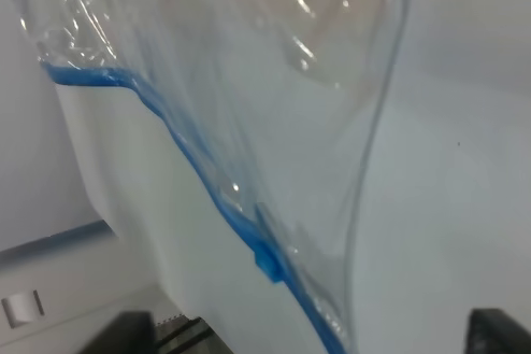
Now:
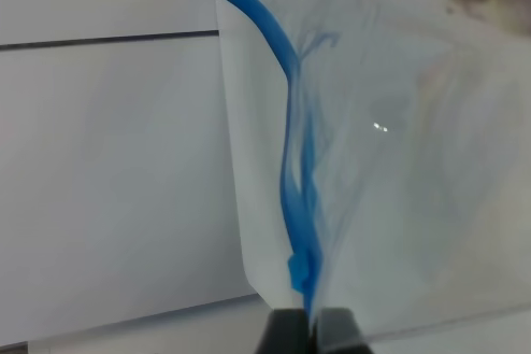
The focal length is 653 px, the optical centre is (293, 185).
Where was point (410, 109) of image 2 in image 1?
[147, 17]
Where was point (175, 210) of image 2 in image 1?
[0, 143]
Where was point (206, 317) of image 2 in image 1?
[82, 248]
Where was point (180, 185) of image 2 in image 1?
out of view
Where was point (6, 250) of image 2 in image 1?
out of view
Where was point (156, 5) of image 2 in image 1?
out of view
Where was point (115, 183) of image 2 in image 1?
out of view
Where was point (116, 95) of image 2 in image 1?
out of view
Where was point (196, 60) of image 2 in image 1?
out of view
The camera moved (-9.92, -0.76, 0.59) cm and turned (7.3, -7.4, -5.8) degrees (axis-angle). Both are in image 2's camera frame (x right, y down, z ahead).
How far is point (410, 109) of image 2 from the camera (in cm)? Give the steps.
Match in image 1: (147, 17)
Lens distortion: small
With the camera's turn undone = (147, 17) rotated by (-7.3, 7.4, 5.8) degrees = (249, 97)
Shift in x = 249 - 410 = -161 px
Pixels from centre = 249 - 293 = -44 px
Depth = (focal length · move right - pixels from centre · move ahead) / shift = (653 · (-9.92) - (-44) · 0.59) / (-161) = (-6477.76 - (-25.96)) / (-161) = -6451.8 / (-161) = 40.1 cm
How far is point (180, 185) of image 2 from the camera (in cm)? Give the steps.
Match in image 1: out of view, so can't triangulate
Estimated depth ≈ 84.6 cm
